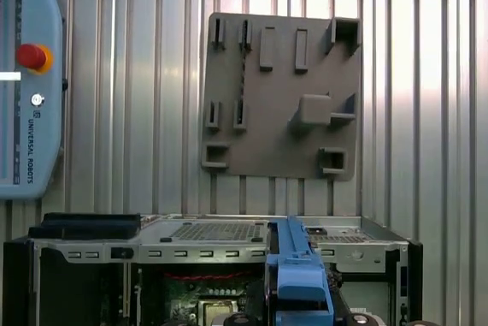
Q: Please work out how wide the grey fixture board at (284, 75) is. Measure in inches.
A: About 8.0 in across.
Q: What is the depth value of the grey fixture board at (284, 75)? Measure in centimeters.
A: Depth: 45.2 cm.
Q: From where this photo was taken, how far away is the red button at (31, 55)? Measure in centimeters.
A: That's 39.3 cm.
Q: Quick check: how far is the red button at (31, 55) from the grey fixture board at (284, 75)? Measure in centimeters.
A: Approximately 30.5 cm.
